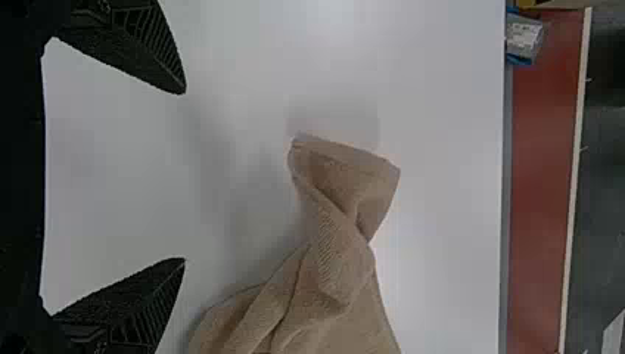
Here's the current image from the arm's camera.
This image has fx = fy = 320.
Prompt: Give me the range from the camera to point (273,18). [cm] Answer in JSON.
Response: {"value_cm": 28.5}

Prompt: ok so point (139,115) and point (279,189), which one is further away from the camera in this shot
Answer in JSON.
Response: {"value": "point (279,189)"}

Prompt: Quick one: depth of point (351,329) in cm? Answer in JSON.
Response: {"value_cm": 35.5}

